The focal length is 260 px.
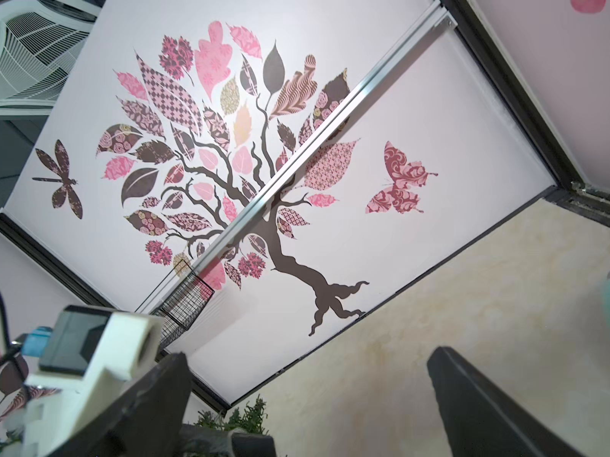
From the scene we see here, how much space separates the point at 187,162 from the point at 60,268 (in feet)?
1.871

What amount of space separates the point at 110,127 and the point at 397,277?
0.852m

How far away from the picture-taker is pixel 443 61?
53.2cm

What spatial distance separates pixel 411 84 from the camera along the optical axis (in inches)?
21.91

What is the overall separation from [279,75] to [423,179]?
16.41 inches

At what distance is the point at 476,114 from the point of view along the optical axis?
56.0 cm

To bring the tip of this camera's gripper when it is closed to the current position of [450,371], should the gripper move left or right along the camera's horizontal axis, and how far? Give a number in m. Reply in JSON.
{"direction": "right", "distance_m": 0.044}

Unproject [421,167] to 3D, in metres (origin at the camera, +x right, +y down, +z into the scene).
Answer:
(0.286, -0.141, 0.618)

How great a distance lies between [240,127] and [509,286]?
0.649 meters

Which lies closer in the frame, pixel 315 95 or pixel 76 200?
pixel 315 95

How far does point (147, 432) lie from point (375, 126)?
0.631m

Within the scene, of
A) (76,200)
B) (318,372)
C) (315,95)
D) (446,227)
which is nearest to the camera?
(315,95)

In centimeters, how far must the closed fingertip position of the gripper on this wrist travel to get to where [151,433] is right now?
5.1

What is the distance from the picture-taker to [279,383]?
814 millimetres

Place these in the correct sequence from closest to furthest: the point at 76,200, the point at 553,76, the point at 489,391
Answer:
the point at 489,391, the point at 553,76, the point at 76,200

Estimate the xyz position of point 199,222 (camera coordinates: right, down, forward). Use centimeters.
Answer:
(-30.3, -1.6, 74.3)

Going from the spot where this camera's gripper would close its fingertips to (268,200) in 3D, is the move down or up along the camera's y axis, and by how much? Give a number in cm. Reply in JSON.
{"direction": "up", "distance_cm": 11.6}

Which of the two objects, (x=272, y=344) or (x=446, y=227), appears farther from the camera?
(x=272, y=344)

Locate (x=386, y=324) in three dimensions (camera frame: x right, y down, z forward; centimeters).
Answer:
(20.2, 21.8, 63.2)

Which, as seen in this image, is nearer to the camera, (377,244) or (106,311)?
(106,311)

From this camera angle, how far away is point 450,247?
66.3 cm

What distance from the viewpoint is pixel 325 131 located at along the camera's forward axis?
0.577 metres

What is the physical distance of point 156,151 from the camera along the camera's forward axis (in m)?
0.679

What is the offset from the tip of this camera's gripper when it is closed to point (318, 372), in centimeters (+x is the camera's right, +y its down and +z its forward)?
(3.4, 31.5, 60.9)

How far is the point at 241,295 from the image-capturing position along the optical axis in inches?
32.27

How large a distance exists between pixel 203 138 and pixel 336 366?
0.642 m

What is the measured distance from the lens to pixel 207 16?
0.554m
